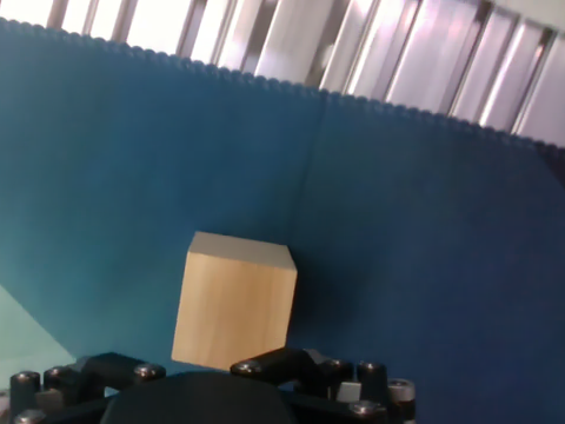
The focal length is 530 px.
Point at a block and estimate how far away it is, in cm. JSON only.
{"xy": [241, 272], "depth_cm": 28.4}
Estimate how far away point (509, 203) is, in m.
0.329
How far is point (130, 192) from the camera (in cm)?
34.1
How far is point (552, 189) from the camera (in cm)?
32.7
